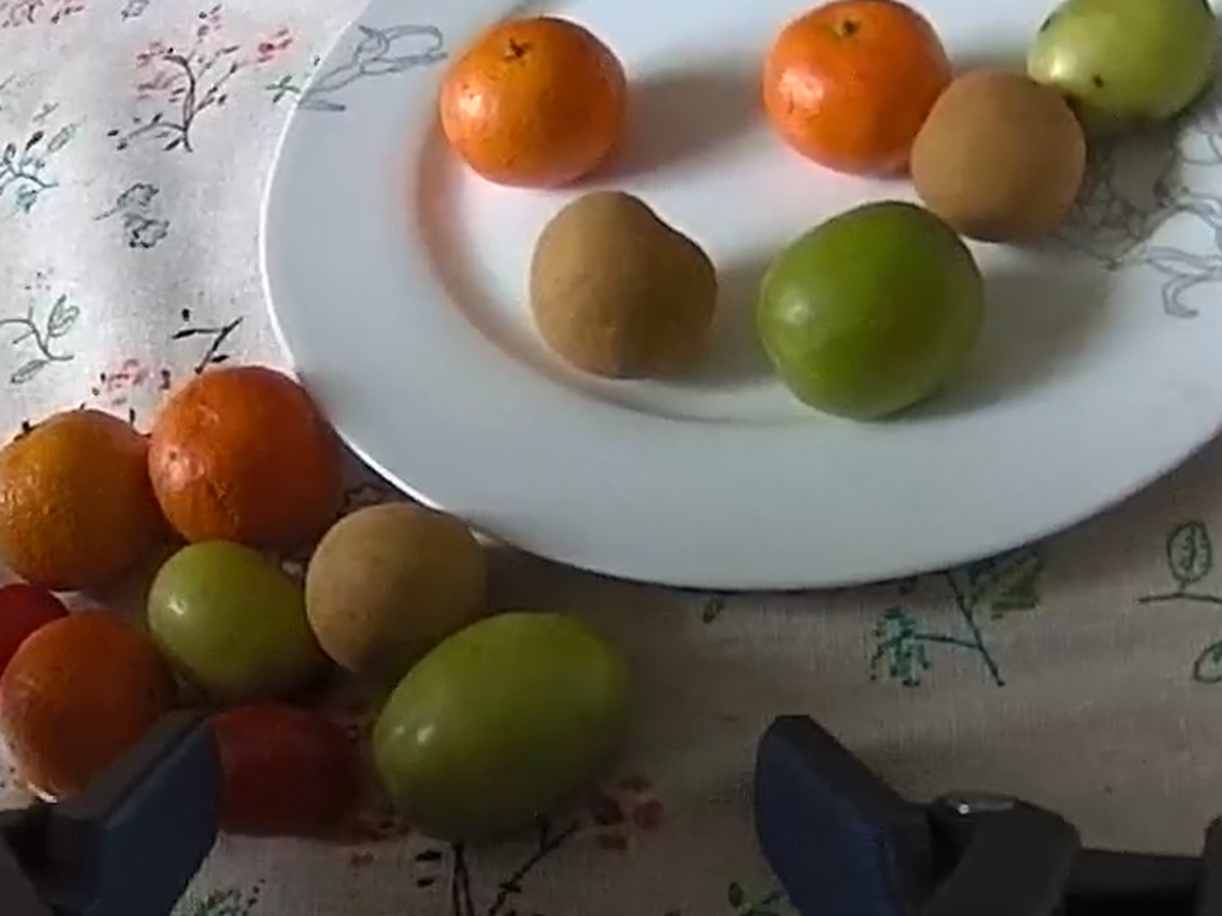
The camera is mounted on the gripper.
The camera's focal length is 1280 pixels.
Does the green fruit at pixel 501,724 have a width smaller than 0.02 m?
Nope

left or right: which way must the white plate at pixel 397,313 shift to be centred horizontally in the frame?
right

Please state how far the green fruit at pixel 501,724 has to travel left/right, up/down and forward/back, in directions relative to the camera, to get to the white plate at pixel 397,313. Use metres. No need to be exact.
left 0.02, up 0.06 and forward 0.06

